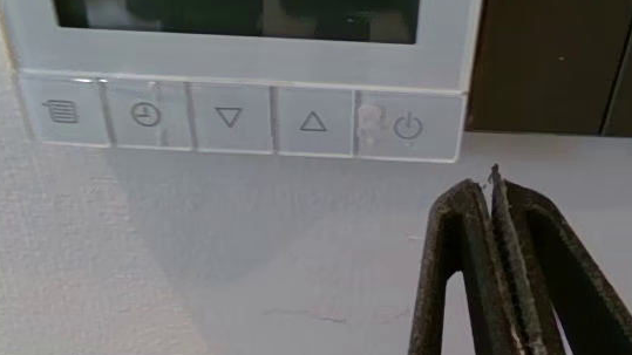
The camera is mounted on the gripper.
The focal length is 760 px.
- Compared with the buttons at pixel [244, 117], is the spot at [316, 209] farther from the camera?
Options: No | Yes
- Yes
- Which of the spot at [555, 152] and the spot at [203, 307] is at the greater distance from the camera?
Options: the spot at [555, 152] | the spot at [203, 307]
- the spot at [203, 307]
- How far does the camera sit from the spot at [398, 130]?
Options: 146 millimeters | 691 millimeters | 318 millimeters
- 146 millimeters
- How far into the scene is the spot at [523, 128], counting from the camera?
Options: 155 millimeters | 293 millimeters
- 155 millimeters
